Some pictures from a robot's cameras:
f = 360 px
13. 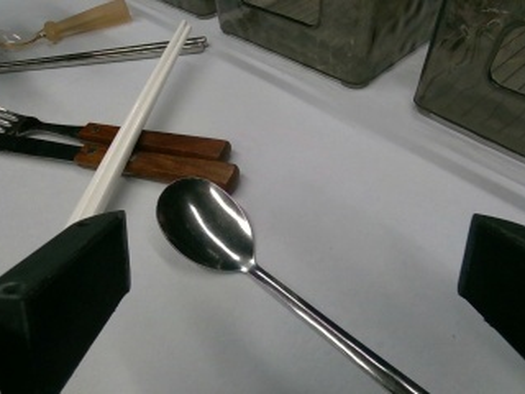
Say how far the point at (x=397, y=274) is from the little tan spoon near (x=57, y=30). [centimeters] 35.2 centimetres.
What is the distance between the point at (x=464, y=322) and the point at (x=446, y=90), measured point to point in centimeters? 12.1 centimetres.
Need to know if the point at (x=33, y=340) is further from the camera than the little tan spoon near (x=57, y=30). No.
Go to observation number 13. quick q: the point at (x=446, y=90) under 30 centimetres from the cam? Yes.
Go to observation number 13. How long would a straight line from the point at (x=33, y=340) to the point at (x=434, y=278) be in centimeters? 13.7 centimetres.
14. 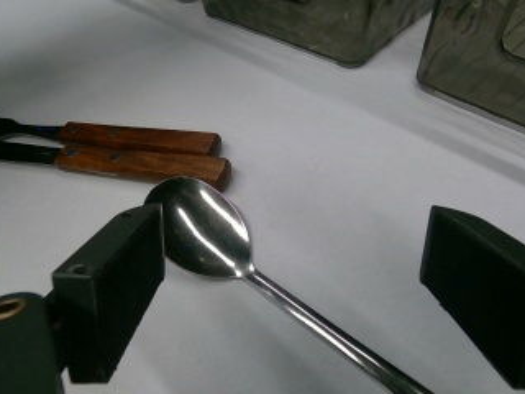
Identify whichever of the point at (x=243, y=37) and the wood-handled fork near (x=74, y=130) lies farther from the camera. The point at (x=243, y=37).
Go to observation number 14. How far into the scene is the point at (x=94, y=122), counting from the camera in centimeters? 21.8 centimetres.
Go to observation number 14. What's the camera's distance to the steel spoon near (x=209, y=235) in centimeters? 14.4 centimetres.
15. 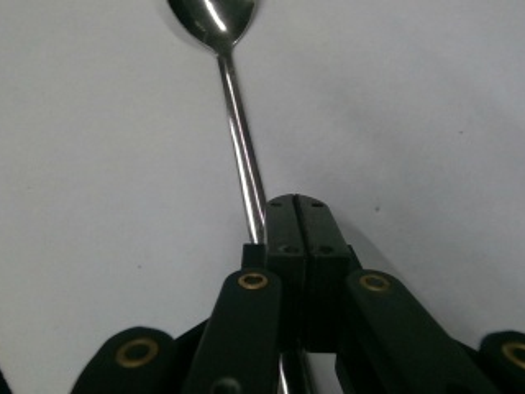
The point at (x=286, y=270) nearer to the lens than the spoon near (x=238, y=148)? Yes.
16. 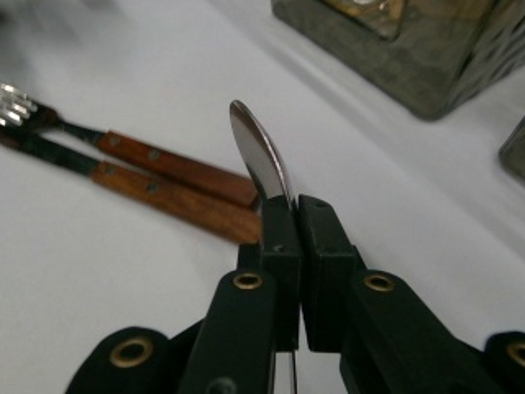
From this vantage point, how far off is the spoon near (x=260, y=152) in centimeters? 12.4 centimetres.
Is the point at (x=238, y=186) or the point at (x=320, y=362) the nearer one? The point at (x=320, y=362).
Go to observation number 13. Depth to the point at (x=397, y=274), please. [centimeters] 14.6 centimetres.
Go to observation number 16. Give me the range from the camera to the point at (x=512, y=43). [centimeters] 17.7 centimetres.
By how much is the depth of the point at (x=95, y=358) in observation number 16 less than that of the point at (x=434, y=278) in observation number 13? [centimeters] 9.0 centimetres.
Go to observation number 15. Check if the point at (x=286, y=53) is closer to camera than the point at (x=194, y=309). No.
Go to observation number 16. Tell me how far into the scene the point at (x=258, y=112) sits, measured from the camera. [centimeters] 20.5 centimetres.
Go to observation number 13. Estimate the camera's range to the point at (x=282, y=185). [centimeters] 18.4 centimetres.
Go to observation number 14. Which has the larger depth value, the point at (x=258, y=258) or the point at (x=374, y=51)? The point at (x=374, y=51).
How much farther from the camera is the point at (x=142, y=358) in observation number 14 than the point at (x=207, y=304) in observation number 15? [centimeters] 2.2 centimetres.
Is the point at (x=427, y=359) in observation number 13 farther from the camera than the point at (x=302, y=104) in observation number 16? No.
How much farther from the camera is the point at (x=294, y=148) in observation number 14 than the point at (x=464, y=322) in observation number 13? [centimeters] 4.9 centimetres.
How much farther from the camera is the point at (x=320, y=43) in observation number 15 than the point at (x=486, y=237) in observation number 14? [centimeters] 5.5 centimetres.
